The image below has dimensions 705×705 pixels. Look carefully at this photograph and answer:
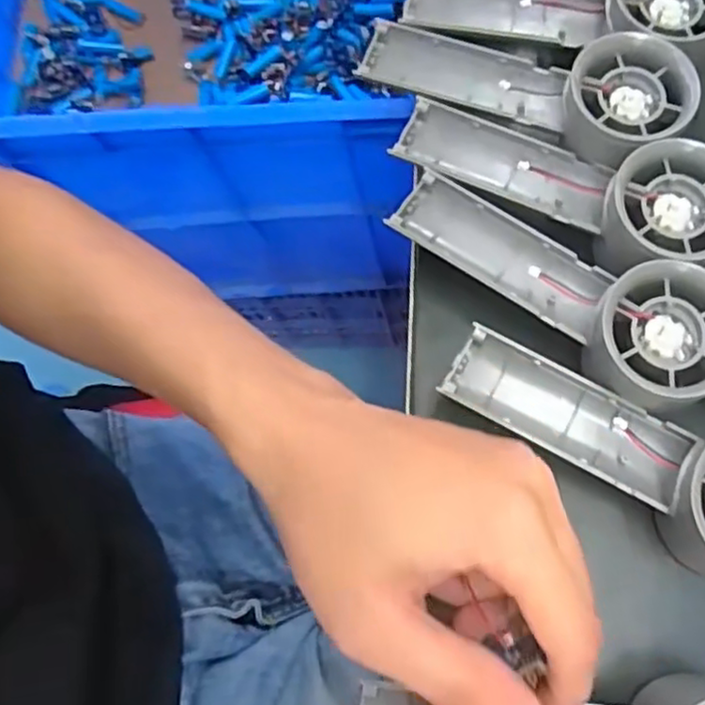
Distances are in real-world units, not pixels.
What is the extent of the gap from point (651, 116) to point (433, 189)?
0.344ft

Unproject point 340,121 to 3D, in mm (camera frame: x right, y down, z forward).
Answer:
(-1, -164, 486)

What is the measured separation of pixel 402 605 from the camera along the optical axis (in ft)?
0.657

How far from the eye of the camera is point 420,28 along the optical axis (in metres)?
0.331

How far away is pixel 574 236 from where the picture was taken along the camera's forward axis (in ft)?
0.973

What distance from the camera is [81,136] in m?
0.516

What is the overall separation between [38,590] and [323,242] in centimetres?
39.6

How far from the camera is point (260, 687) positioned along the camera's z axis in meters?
0.402

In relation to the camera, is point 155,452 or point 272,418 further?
point 155,452

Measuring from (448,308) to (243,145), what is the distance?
0.277 metres

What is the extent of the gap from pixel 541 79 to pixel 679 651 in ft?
0.908

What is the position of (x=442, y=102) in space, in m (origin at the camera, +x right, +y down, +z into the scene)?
(0.047, -0.120, 0.320)

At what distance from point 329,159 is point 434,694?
0.434 m

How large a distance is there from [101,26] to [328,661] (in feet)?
2.613

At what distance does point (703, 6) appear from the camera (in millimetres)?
294

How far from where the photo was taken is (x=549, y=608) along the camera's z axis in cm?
19.5

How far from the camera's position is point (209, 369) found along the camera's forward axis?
0.253 meters

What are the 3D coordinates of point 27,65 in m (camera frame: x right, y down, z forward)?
(-0.370, -0.346, 0.898)

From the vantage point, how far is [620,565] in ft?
0.958
